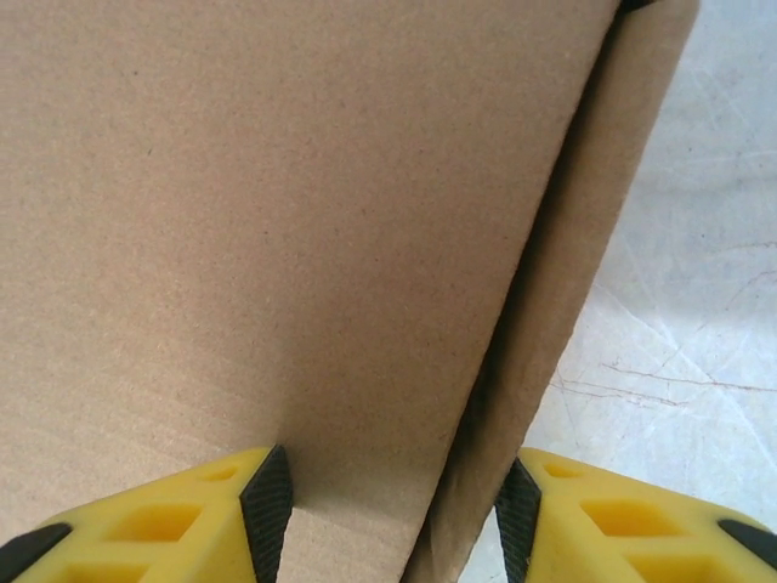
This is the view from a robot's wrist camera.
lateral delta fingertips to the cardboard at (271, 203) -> 2.1 cm to the left
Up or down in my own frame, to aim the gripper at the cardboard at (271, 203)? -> Up
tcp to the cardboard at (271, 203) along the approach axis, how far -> Approx. 1.2 cm
